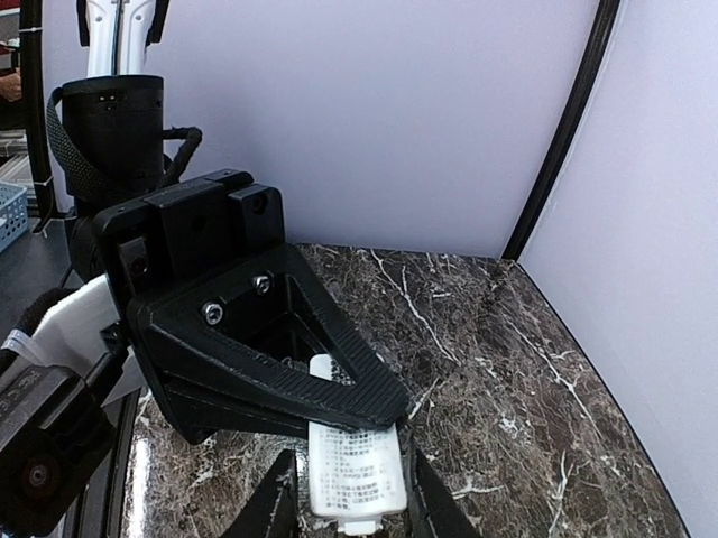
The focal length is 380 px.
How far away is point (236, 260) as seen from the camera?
13.6 centimetres

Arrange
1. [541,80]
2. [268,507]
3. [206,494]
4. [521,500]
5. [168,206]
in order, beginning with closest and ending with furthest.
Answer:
[268,507], [168,206], [206,494], [521,500], [541,80]

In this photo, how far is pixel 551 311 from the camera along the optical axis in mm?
696

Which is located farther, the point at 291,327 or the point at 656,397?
the point at 656,397

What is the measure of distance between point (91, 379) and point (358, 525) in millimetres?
97

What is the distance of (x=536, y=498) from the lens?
369 millimetres

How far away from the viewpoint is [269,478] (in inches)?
3.00

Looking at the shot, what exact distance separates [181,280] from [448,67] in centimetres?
64.1

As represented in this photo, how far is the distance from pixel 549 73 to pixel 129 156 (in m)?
0.767

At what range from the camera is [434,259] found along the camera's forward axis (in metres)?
0.751

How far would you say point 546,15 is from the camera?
54.9cm

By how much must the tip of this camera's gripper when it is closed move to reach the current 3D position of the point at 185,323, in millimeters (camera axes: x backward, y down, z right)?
(-14, -36, -49)

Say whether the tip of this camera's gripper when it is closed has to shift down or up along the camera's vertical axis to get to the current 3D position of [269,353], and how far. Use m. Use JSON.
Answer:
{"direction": "up", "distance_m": 0.020}

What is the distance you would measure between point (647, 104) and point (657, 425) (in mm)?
546

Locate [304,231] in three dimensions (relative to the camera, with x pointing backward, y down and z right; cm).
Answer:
(-75.1, -7.6, -8.6)

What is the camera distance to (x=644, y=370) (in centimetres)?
49.5

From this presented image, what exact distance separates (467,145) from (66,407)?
29.34 inches

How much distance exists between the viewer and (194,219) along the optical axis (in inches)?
4.87

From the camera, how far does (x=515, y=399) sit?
0.493 m

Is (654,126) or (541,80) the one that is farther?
(541,80)

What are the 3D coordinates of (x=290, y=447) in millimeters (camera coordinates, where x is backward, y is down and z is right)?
(-380, 191, -63)

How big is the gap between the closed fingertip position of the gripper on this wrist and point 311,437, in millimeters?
13

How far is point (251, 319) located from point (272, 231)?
0.118ft

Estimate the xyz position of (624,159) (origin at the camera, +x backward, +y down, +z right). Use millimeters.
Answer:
(-560, -202, 505)

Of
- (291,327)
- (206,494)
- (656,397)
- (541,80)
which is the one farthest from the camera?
(541,80)

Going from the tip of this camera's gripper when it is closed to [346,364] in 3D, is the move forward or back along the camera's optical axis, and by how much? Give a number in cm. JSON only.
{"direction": "forward", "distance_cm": 1.9}

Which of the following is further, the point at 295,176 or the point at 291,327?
the point at 295,176
